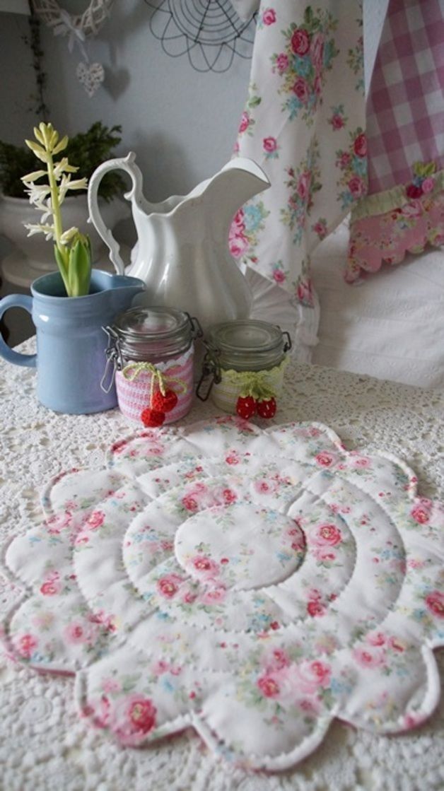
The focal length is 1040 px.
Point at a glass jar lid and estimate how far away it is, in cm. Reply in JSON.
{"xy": [247, 344], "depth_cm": 103.1}
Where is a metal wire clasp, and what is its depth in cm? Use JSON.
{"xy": [112, 359], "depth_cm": 101.2}
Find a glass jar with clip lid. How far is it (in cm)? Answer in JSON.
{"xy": [152, 363], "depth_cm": 99.5}
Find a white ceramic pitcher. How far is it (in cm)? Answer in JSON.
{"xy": [186, 240], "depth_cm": 103.6}
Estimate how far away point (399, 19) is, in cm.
131.8
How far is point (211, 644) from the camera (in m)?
0.76
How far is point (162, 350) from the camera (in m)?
0.99
